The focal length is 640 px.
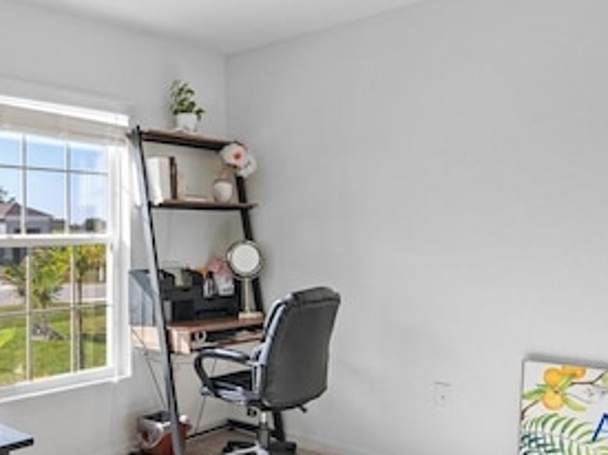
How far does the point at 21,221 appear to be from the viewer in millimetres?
3205

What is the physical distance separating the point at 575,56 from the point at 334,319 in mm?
1696

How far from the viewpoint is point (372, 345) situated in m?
3.78

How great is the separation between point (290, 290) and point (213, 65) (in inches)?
63.0

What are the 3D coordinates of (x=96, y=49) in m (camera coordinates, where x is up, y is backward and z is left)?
(1.01, -3.49, 1.19)

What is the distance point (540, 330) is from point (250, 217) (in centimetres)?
183

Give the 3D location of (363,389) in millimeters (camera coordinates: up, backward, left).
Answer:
(-935, -3819, -311)

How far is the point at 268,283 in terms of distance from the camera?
4206 millimetres

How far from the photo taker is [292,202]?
4.08 meters

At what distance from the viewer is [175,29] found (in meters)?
3.77

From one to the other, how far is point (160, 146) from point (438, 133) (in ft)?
5.36

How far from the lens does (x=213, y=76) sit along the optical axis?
431cm

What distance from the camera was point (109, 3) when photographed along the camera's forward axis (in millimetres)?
3245

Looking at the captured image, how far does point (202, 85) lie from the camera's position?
4206 mm

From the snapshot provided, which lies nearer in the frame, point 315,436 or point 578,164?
point 578,164

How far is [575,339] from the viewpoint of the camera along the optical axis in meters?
3.24

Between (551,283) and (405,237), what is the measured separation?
74 cm

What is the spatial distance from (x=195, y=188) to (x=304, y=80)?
97 cm

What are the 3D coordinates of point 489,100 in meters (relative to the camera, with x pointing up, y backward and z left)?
(0.63, -3.44, -0.88)

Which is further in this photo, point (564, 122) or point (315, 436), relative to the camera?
point (315, 436)
